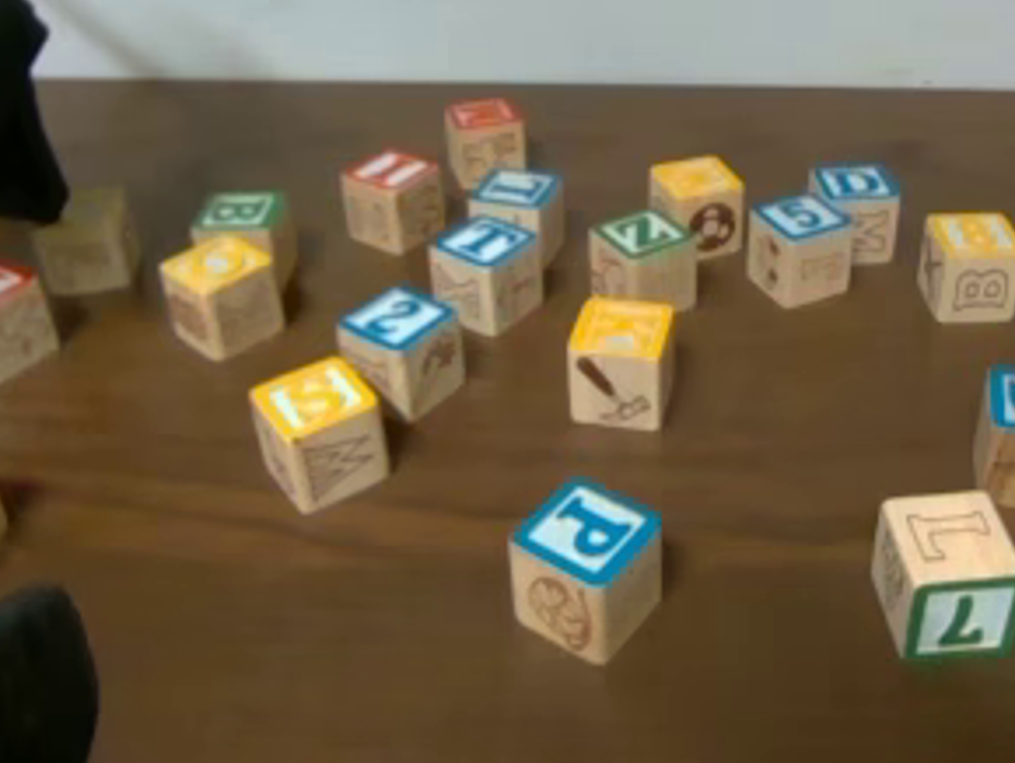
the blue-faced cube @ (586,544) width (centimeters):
4
